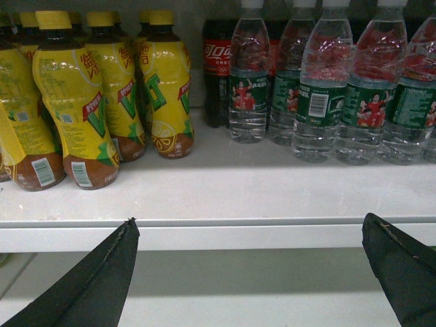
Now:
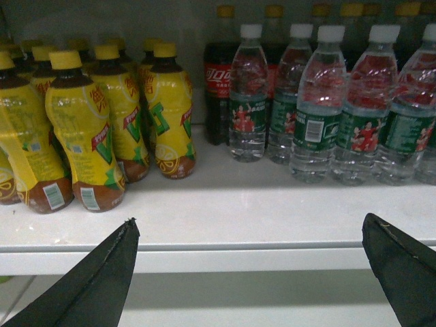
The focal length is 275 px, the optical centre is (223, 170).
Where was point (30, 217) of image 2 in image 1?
[18, 195]
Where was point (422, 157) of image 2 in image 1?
[431, 134]
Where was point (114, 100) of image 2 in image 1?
[108, 71]
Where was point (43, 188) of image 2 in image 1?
[32, 162]
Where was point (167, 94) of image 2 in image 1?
[164, 65]
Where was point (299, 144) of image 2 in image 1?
[302, 120]
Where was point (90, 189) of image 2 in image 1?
[81, 163]
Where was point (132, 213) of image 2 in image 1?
[126, 190]
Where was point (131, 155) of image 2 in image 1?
[125, 132]
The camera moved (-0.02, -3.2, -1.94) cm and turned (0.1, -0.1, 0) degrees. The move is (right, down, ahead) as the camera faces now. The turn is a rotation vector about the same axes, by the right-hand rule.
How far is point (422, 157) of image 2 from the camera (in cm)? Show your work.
Same point in image 1: (431, 134)
Lens distortion: small
Without the rotation = (431, 134) rotated by (-0.1, 0.1, 0) degrees = (432, 134)
Shift in y = 134 - 157 = -23 px
Pixels from centre = 134 - 170 = -36 px
Depth = (focal length * move down - pixels from centre * move ahead) / shift = (275 * (-3.2) - (-36) * (-1.94)) / (-23) = (-880 - 69.84) / (-23) = -949.84 / (-23) = 41.3 cm
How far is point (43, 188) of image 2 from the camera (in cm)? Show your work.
Same point in image 1: (32, 162)
Lens distortion: small
Without the rotation = (32, 162) rotated by (-0.1, 0.1, 0) degrees = (33, 162)
Shift in y = 162 - 188 = -26 px
Pixels from centre = 162 - 170 = -8 px
Depth = (focal length * move down - pixels from centre * move ahead) / shift = (275 * (-3.2) - (-8) * (-1.94)) / (-26) = (-880 - 15.52) / (-26) = -895.52 / (-26) = 34.4 cm
